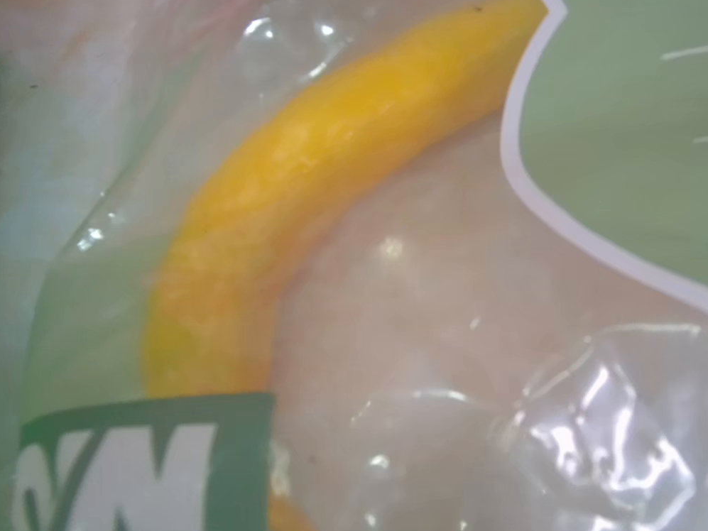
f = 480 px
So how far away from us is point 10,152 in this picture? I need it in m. 0.222
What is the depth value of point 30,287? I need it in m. 0.196
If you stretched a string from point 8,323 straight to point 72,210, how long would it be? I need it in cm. 4.2
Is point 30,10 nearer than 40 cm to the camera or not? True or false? true
